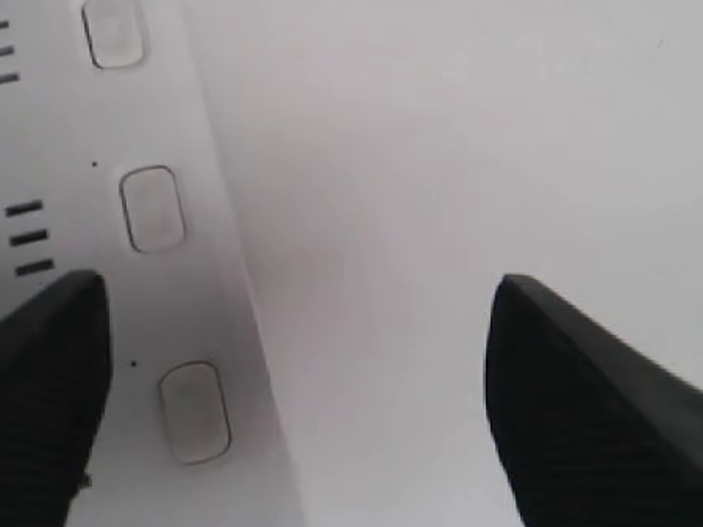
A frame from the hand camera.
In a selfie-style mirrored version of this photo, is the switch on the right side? Yes.
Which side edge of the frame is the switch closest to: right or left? Left.
